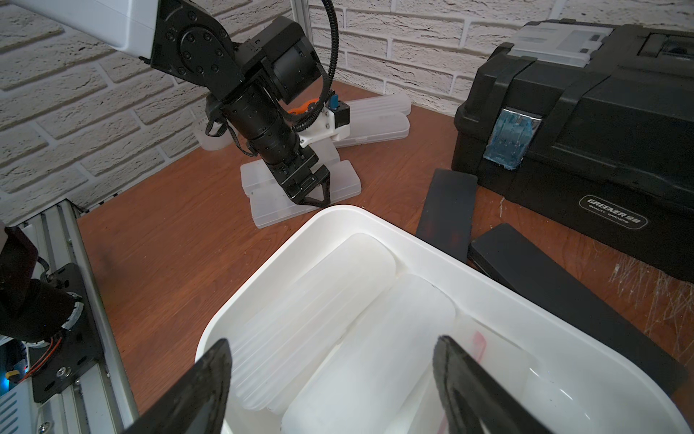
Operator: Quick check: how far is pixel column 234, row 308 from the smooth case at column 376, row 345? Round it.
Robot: Approx. 6 inches
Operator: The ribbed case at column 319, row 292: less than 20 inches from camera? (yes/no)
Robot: Yes
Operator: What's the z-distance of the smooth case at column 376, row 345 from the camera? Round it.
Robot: Approx. 11 inches
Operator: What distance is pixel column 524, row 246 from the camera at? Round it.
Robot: Approx. 13 inches
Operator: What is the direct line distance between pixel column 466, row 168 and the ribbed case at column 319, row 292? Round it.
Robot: Approx. 12 inches
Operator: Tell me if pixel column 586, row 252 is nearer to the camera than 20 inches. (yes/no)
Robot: Yes
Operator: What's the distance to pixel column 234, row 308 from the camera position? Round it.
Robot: Approx. 11 inches
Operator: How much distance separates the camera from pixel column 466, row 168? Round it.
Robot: Approx. 16 inches
